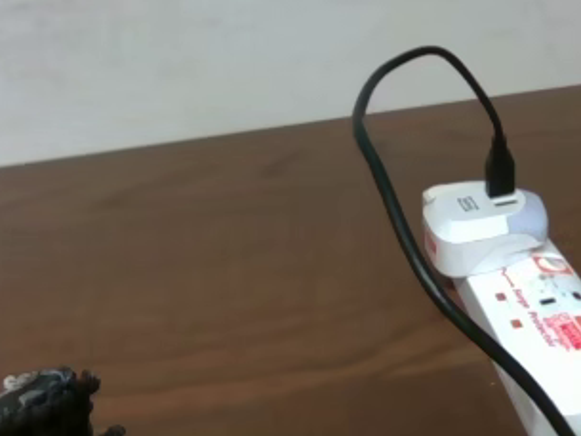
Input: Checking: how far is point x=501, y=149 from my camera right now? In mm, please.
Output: In this image, the depth of point x=501, y=149 is roughly 337 mm.
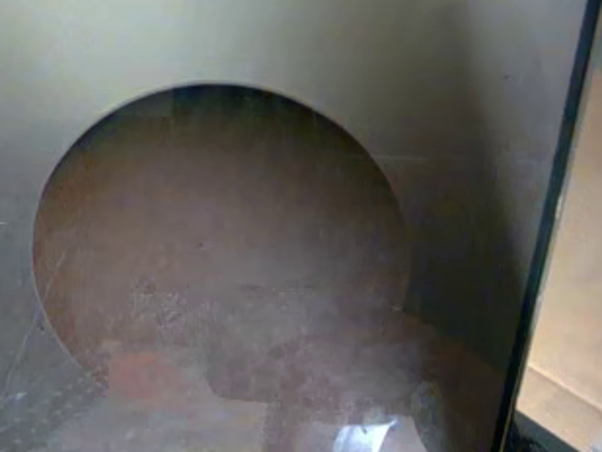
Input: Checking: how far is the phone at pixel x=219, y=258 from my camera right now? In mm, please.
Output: In this image, the depth of the phone at pixel x=219, y=258 is roughly 75 mm.
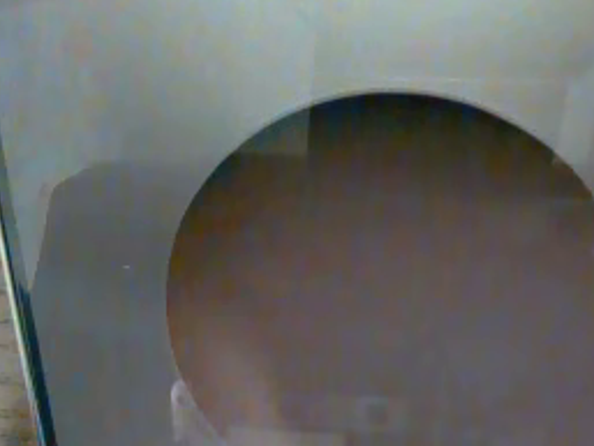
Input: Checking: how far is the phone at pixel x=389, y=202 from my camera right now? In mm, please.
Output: In this image, the depth of the phone at pixel x=389, y=202 is roughly 71 mm.
